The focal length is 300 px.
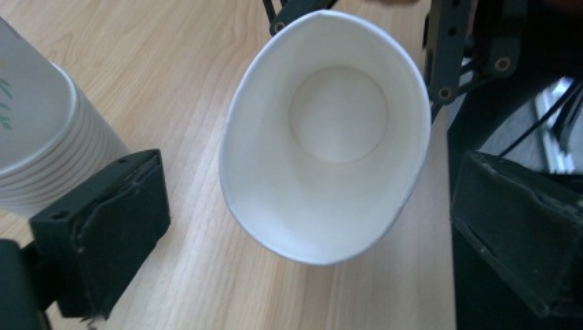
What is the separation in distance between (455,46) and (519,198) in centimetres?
7.5

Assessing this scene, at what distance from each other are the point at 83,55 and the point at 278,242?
29.7cm

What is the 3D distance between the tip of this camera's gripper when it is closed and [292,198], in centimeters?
2.0

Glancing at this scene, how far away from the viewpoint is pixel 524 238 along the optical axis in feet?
0.217

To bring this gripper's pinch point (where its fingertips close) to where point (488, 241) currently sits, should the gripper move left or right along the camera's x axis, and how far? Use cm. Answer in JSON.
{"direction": "right", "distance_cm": 4.1}

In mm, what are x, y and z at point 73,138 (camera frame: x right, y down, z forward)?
(-107, -13, 146)

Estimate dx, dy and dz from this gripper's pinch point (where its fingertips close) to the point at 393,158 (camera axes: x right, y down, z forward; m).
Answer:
(0.030, -0.004, 0.004)

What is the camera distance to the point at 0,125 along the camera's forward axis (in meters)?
0.117

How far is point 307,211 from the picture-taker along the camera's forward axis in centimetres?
12.1

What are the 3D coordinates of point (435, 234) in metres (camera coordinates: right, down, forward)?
(0.113, 0.054, 0.234)

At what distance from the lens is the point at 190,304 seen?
0.198 m

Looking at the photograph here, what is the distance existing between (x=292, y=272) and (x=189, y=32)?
0.855 ft

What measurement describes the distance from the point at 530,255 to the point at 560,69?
35.1 centimetres

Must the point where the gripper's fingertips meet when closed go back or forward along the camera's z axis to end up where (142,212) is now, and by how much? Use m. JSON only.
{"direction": "back", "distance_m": 0.030}

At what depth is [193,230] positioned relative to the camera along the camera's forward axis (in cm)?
22.0

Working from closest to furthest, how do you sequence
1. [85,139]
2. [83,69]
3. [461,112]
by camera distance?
1. [85,139]
2. [83,69]
3. [461,112]

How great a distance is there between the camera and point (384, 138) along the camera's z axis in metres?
0.130

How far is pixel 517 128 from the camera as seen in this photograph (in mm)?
1064

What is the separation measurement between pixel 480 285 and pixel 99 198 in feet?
1.017

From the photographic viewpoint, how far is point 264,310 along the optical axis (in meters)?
0.200

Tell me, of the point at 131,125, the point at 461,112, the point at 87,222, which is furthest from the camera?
the point at 461,112

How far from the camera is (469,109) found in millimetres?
401

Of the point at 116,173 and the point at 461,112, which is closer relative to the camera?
the point at 116,173

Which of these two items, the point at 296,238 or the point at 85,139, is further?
the point at 85,139

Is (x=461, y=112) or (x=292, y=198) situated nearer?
(x=292, y=198)

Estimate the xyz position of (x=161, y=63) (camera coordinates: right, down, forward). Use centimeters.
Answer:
(-12.6, -9.9, 28.9)

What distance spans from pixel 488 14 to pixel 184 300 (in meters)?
0.227
